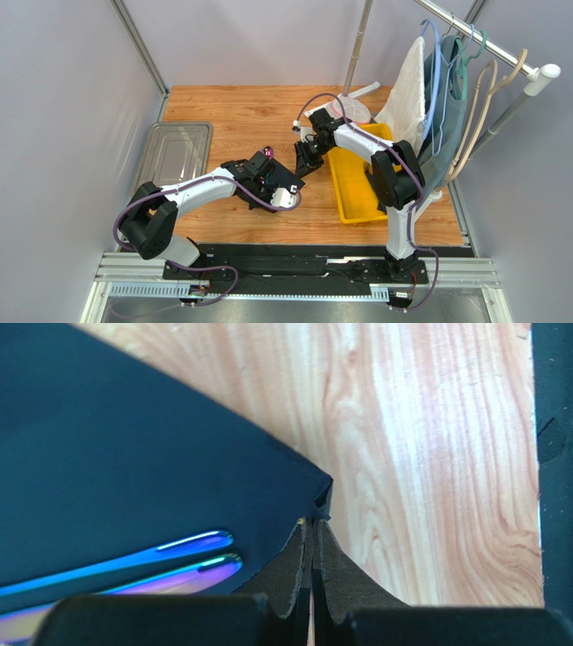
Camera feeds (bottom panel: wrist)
From where the picture was taken, the spot at x=418, y=386 is about 158 millimeters away.
The paper napkin located at x=116, y=463 lies at a distance from the spot at x=461, y=565 of about 182 millimeters.
The paper napkin located at x=116, y=463 appears at a camera distance of 189 millimeters.
In camera coordinates, the spot at x=17, y=500 has a depth of 204 millimeters.
A string stretched from the spot at x=71, y=338 to the spot at x=17, y=500 would measure 92 millimeters.
